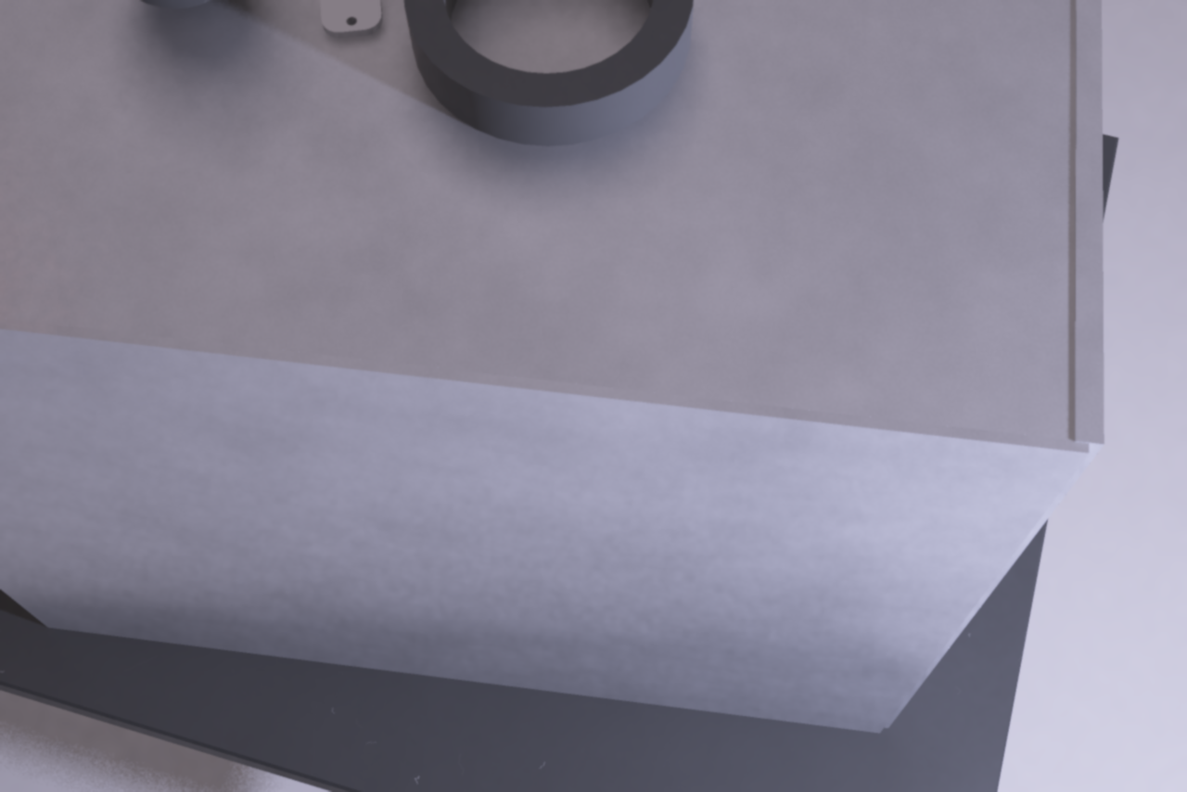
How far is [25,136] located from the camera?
1.820 ft

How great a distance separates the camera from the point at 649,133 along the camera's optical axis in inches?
21.73

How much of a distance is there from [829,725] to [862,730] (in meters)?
0.020

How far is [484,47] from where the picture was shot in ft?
1.864

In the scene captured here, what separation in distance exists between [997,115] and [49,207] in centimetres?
34.0

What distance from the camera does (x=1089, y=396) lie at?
507mm

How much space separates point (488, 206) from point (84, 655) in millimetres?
514

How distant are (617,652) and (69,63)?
0.407 metres

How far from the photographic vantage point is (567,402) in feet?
1.694

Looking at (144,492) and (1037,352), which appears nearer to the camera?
(1037,352)

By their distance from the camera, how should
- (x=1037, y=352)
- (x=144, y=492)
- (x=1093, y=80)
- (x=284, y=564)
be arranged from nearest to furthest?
(x=1037, y=352), (x=1093, y=80), (x=144, y=492), (x=284, y=564)

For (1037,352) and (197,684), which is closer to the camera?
(1037,352)

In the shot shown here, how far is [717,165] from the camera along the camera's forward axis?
0.546m

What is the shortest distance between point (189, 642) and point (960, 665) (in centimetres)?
45.8

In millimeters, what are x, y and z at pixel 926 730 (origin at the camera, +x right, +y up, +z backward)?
(194, -195, -894)

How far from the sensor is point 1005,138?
21.61 inches

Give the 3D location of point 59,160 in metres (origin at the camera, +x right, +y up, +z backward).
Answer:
(-0.192, 0.084, -0.550)

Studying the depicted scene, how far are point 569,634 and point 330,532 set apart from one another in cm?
16.0

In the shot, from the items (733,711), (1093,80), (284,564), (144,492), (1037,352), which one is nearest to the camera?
(1037,352)

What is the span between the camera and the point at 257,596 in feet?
2.618

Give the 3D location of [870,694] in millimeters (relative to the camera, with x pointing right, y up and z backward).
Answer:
(147, -159, -815)

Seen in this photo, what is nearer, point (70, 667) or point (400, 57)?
point (400, 57)

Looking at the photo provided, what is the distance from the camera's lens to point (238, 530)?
0.697 metres
